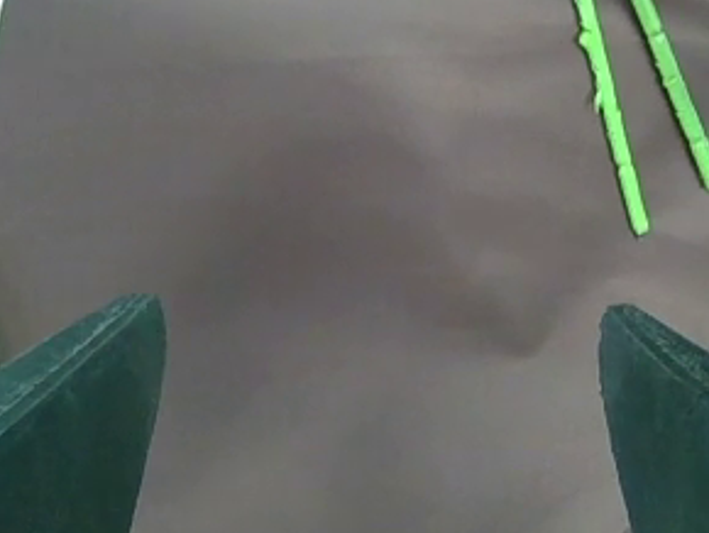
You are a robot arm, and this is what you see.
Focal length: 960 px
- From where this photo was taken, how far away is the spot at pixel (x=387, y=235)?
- 28.7 centimeters
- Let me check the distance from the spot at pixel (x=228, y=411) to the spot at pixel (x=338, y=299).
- 4.9 centimeters
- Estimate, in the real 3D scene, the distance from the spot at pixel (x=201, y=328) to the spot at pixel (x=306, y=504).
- 6.5 centimeters
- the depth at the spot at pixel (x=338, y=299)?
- 29.2 centimeters
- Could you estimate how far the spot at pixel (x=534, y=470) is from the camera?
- 30.4 centimeters
